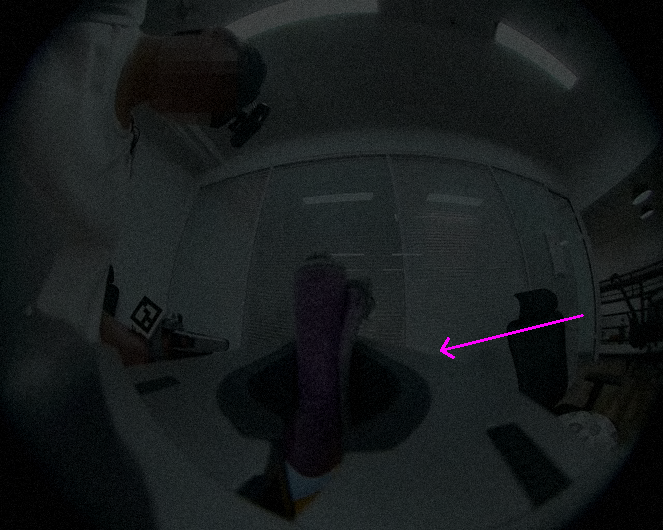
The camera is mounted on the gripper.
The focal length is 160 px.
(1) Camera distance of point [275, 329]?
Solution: 95.2 cm
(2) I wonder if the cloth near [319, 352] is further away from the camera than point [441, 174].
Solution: no
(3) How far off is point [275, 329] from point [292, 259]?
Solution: 49.1 cm
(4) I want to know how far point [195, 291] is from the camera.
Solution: 112.7 cm
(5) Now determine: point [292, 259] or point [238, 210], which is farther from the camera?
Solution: point [238, 210]
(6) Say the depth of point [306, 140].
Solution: 137.2 cm
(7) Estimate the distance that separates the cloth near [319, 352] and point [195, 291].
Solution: 159.1 cm
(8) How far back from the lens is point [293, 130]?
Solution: 147.4 cm
